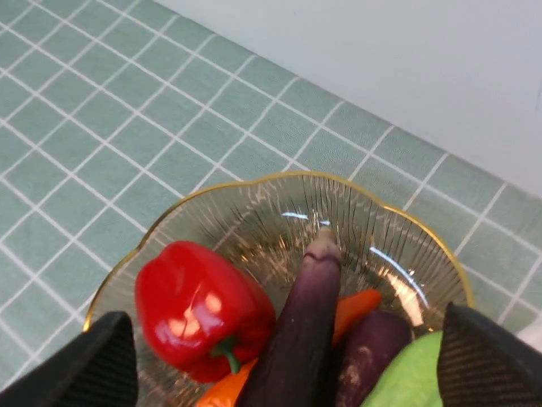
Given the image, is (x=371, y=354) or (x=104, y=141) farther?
(x=104, y=141)

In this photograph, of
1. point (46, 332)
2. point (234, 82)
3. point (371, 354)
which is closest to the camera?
point (371, 354)

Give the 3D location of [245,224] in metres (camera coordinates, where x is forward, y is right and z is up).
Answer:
(0.354, -0.017, -0.015)

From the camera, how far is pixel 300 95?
16.74 inches

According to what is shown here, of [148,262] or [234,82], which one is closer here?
[148,262]

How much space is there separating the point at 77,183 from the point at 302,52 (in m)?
0.21

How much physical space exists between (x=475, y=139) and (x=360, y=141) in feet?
0.27

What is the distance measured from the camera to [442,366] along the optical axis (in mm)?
115

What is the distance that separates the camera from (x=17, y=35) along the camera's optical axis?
474 millimetres

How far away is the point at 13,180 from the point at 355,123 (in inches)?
10.90

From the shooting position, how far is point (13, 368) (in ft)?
1.11

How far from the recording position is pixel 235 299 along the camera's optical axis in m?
0.26

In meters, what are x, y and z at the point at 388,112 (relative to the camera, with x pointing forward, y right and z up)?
(0.403, 0.092, 0.071)

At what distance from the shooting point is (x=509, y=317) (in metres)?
0.34

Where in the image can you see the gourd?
[405,373]

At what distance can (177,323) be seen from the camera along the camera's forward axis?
0.861 feet

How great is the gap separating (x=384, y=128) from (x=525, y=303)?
161mm

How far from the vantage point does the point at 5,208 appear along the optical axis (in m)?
0.39
